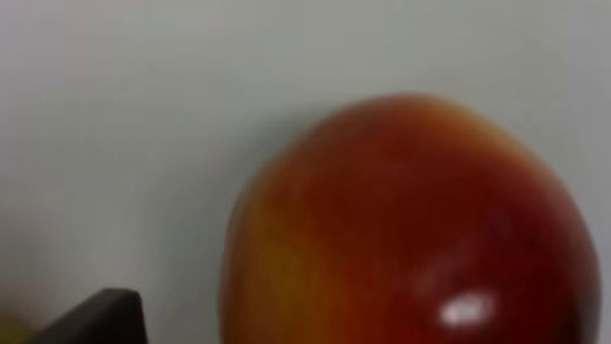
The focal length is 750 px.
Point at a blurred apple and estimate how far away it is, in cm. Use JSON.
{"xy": [408, 278], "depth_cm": 10.8}
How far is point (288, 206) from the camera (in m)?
0.12
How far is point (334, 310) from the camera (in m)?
0.11
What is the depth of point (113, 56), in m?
0.17
